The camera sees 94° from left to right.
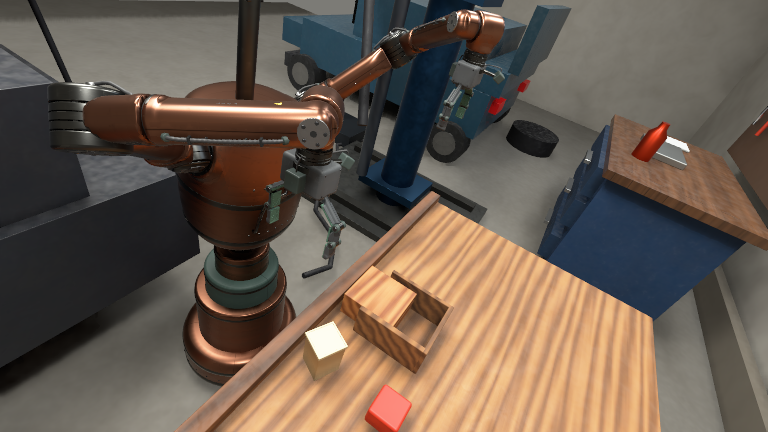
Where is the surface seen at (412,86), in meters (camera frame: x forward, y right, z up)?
(2.432, 0.193, 0.876)

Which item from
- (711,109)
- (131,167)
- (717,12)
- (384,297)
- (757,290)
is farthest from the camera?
(711,109)

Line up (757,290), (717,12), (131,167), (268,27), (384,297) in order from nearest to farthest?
(384,297)
(131,167)
(757,290)
(717,12)
(268,27)

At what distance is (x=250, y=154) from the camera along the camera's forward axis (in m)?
0.982

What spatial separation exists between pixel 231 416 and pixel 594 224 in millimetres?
2460

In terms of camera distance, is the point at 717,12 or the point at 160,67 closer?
the point at 160,67

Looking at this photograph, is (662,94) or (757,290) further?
(662,94)

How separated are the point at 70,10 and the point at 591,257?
680.0cm

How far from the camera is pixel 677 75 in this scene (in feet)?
17.762

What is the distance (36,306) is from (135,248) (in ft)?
1.114

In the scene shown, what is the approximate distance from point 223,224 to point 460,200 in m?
2.407

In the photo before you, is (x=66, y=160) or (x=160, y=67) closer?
(x=66, y=160)

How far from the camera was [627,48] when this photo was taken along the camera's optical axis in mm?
5573

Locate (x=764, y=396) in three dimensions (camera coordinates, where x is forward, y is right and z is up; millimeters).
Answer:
(2090, 2212, -1050)

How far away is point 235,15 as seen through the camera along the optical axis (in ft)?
21.275

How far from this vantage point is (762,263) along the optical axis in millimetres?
2712

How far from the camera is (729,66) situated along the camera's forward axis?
5091 mm

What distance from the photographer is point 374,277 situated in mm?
1142

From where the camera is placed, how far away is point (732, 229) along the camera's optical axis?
200.1 centimetres

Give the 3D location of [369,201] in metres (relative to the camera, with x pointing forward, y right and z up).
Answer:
(2.971, -0.120, 0.120)

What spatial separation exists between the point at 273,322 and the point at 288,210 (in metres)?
0.653

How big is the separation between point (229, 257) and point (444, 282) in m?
0.818

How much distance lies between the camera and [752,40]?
487.1 cm
